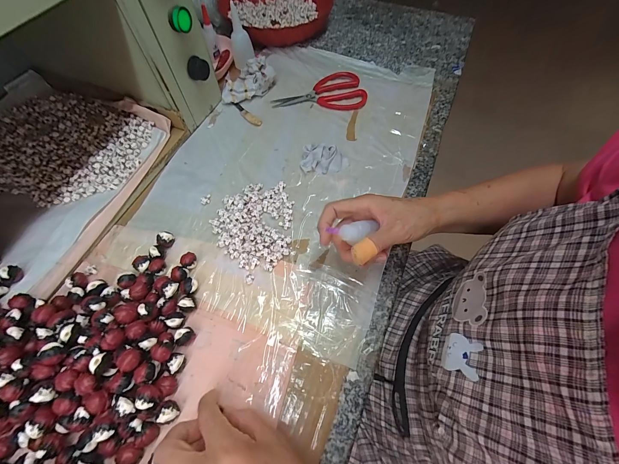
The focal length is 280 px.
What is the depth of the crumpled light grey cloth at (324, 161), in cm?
40.9
